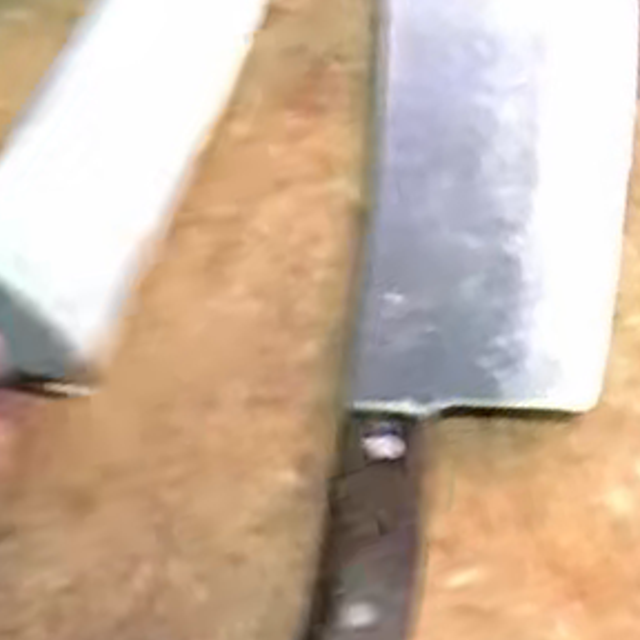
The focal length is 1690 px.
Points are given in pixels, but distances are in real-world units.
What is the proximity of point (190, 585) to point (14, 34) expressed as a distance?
0.231m

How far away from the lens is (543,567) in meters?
0.526

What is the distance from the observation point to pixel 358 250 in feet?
1.900

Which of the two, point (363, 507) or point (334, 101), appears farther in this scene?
point (334, 101)

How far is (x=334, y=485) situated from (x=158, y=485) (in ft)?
0.193

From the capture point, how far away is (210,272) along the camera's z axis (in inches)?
23.13

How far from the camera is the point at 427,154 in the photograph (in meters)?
0.586

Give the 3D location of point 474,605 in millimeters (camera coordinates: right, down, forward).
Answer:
(48, 87, 524)

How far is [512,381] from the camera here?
1.788 feet

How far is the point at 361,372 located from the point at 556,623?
10.1 centimetres

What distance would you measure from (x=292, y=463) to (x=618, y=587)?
0.110m

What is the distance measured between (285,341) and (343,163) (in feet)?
0.233

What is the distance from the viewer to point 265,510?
540mm

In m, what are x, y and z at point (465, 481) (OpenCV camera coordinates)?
(0.046, 0.051, 0.538)

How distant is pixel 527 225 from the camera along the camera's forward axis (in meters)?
0.566

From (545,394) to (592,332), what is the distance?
26 millimetres

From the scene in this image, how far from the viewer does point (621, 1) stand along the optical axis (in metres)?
0.610

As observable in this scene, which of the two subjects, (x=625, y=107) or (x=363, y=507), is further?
(x=625, y=107)

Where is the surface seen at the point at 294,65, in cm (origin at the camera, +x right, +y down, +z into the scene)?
(-1.0, -9.3, 62.2)

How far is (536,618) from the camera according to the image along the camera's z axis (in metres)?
0.518
